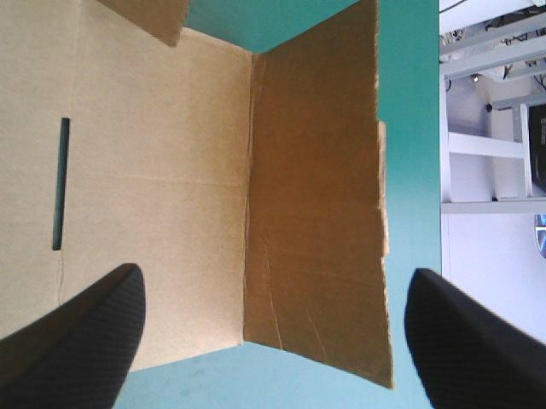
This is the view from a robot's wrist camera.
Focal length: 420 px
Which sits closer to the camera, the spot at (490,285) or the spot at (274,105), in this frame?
spot at (274,105)
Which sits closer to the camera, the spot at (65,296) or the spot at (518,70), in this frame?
spot at (65,296)
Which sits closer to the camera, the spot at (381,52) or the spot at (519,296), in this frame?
spot at (381,52)
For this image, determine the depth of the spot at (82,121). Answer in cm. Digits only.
19.5
